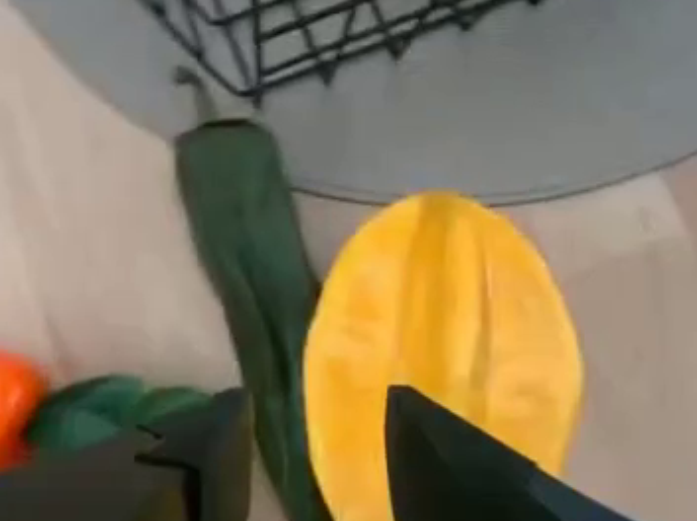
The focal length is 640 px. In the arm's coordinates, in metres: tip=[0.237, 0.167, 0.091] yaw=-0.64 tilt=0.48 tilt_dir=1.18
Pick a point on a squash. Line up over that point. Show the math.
Squash: pixel (443, 326)
Going straight down, the gripper lands at: (328, 402)
Offset right in the image ≈ 0.030 m
Offset up in the image ≈ 0.020 m
Image right, in the arm's axes = (cos(yaw), sin(yaw)) = (cos(-0.64), sin(-0.64)) = (0.802, -0.597)
Image up, in the arm's axes = (-sin(yaw), cos(yaw)) = (0.597, 0.802)
Move = offset right * image right + offset up * image up = 0.030 * (0.802, -0.597) + 0.020 * (0.597, 0.802) = (0.036, -0.002) m
Target = tip + move = (0.237, 0.167) + (0.036, -0.002) = (0.273, 0.165) m
Distance to move = sqrt(0.036^2 + (-0.002)^2) = 0.036 m
Lined up to begin with (within 0.02 m)? 0.036 >= 0.02, so no
